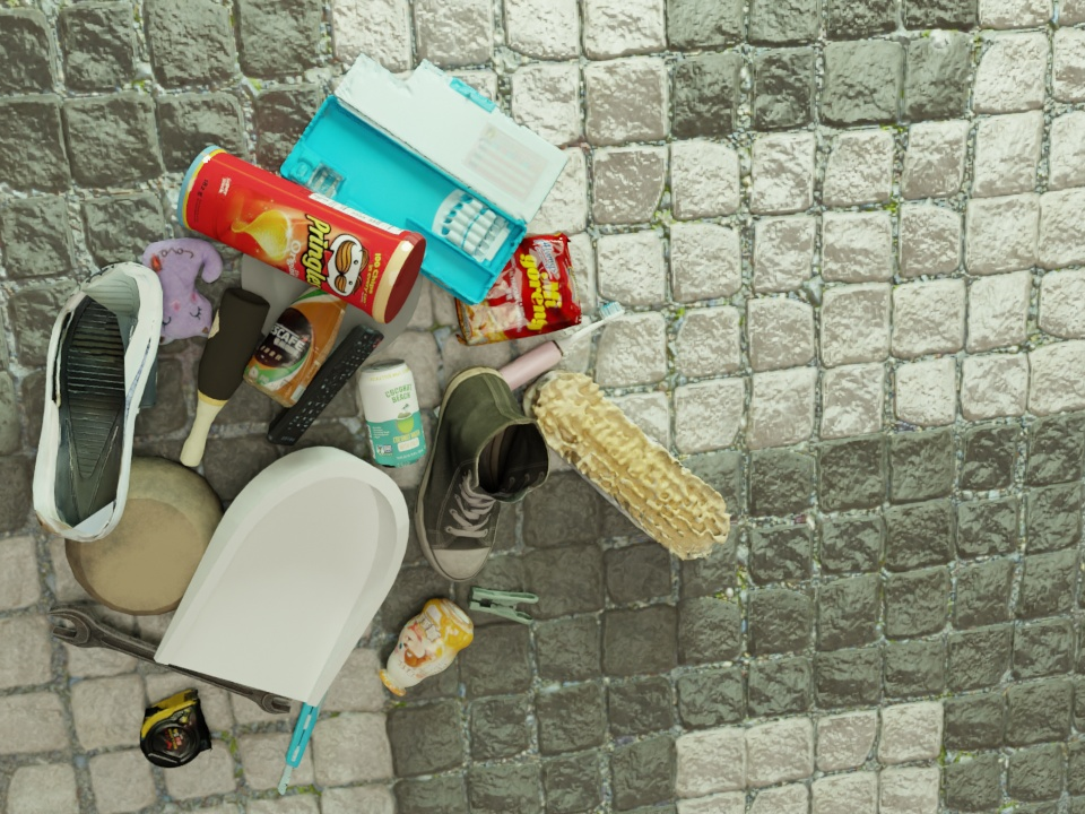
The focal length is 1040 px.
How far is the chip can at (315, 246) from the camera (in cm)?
94.1
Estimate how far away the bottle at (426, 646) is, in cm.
109.7
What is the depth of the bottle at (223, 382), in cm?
101.3
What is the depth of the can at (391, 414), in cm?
104.0
